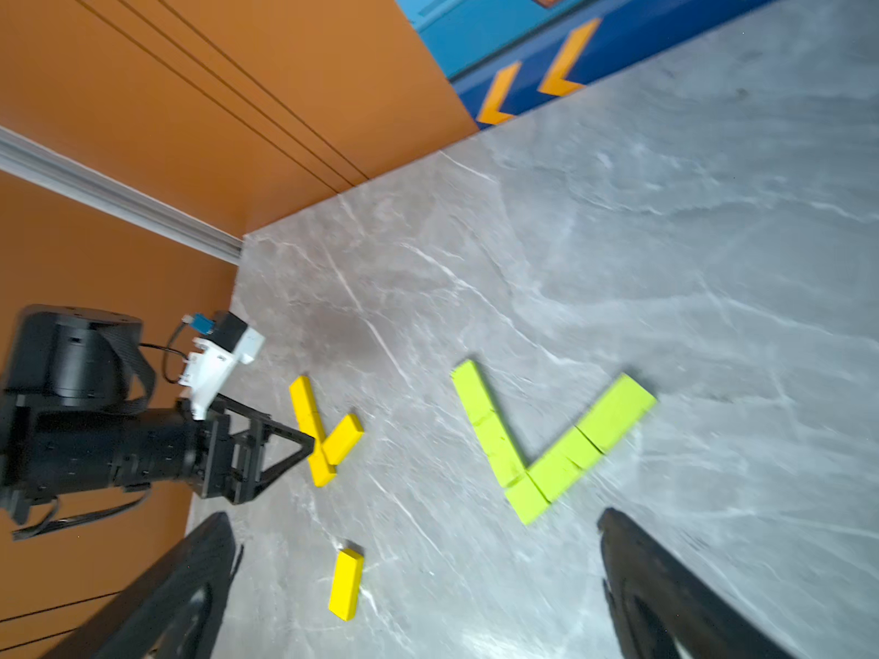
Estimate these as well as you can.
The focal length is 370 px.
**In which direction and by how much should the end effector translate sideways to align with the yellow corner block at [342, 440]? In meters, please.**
0.103 m left.

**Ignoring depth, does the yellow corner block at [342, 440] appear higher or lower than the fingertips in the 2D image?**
Higher.

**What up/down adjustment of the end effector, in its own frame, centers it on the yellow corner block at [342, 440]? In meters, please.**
0.264 m down.

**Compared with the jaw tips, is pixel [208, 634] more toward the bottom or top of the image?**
Bottom.

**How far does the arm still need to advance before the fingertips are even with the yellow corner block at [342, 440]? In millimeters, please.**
Roughly 312 mm.

